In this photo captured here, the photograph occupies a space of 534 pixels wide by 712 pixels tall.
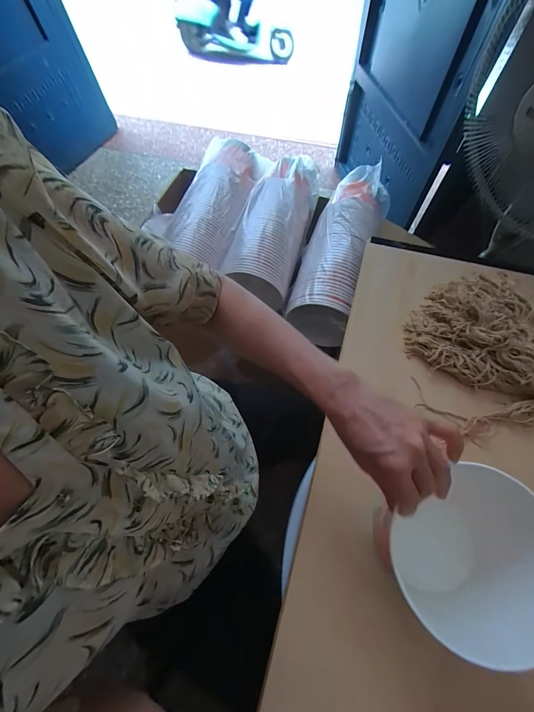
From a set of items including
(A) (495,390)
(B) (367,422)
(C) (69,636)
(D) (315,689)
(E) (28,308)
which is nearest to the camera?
(E) (28,308)

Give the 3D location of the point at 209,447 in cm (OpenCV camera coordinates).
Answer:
(-6.4, 10.0, 32.0)

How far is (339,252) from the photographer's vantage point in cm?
66.8

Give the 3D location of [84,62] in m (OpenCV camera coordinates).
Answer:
(-0.913, -1.467, 1.460)

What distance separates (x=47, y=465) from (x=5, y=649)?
4.21 inches

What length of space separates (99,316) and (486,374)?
54.2cm

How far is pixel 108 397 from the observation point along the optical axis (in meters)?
0.204

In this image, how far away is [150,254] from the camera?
0.901 ft

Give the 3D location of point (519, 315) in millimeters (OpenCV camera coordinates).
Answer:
(435, -69, 503)

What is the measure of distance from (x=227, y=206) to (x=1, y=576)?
2.519 ft

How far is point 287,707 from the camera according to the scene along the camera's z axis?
0.351 m

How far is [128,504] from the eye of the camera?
0.733ft

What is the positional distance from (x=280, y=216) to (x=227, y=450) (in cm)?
55.6

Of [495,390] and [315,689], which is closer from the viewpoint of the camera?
[315,689]

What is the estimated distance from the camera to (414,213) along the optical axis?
1206 millimetres

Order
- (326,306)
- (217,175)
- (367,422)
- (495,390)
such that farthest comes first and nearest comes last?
(217,175), (326,306), (495,390), (367,422)

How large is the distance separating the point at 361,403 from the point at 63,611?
27.8 cm

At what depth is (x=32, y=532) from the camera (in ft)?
0.576

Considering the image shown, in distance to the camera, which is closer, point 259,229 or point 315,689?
point 315,689

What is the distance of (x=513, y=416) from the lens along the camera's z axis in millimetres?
447

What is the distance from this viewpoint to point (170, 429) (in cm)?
24.6

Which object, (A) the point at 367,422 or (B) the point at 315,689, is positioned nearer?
(A) the point at 367,422
